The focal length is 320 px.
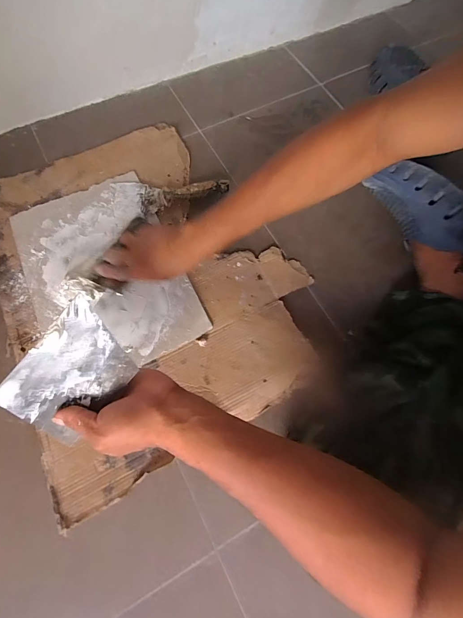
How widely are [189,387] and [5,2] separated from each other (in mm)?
690

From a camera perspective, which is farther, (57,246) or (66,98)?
(66,98)

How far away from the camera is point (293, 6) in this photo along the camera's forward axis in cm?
67.3

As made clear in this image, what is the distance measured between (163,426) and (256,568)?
0.876ft

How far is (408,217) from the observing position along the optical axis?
0.551m

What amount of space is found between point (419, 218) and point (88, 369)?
52.3 cm

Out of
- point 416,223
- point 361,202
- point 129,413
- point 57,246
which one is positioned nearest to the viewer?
point 129,413

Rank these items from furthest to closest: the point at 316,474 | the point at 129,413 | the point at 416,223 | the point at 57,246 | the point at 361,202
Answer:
the point at 361,202 → the point at 416,223 → the point at 57,246 → the point at 316,474 → the point at 129,413

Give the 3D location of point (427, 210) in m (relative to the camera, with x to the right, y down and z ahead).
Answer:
(0.286, -0.160, 0.533)

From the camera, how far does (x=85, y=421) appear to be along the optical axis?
0.309 m

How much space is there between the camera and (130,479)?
42.7 centimetres

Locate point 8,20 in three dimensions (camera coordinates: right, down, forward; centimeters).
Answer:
(-38.8, -49.9, 43.1)

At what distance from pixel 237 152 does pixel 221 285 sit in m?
0.300

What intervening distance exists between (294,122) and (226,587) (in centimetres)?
75.9

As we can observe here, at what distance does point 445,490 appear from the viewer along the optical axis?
1.229 ft

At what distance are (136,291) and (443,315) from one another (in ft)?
1.437

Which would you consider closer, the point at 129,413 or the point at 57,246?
the point at 129,413

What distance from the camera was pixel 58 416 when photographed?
0.317 metres

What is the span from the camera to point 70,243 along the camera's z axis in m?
0.498

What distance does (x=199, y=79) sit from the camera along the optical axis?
626 mm

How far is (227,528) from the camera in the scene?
0.460 m

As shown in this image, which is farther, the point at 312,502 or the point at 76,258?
the point at 76,258

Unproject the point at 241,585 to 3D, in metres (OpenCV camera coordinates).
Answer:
(-0.001, 0.319, 0.452)
